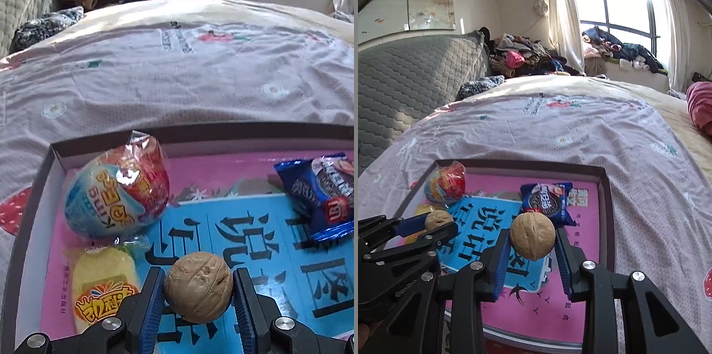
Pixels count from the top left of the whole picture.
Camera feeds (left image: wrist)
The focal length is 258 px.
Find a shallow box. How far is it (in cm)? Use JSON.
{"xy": [39, 206], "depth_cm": 16.3}
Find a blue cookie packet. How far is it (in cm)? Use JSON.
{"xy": [330, 194], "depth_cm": 16.5}
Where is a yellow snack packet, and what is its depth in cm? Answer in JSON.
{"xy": [101, 289], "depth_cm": 12.2}
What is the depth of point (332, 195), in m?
0.164
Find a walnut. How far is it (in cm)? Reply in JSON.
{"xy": [199, 287], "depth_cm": 10.3}
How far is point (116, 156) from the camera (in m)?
0.149
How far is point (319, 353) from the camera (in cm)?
6.2
